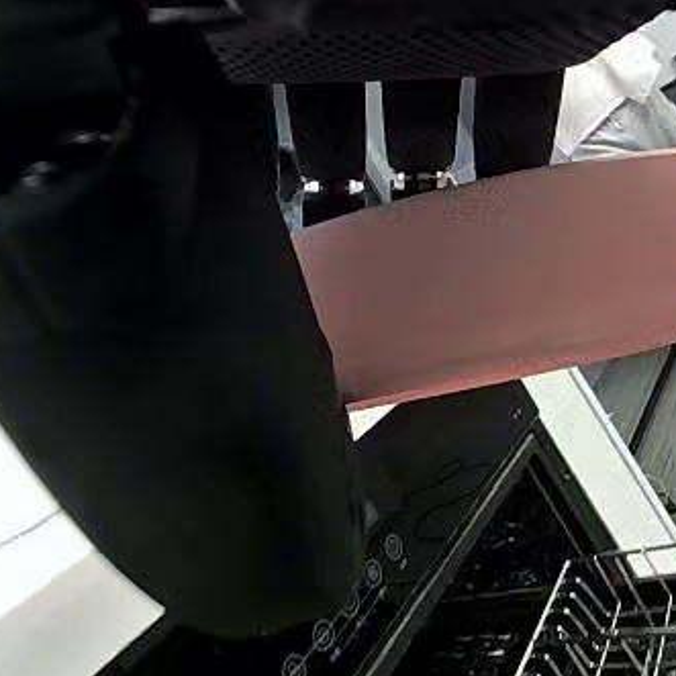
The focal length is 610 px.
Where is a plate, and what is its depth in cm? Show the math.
Position in the image: (581, 262)
Endpoints: (550, 168), (591, 362)
Size in pixels = √((591 - 550)² + (362 - 168)²) = 198 px
True size ≈ 3.1 cm
Depth = focal length × true size / size in pixels = 610 × 3.1 / 198 = 9.6 cm
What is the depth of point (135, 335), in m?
0.054
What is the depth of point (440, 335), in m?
0.089
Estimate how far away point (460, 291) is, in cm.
8.8
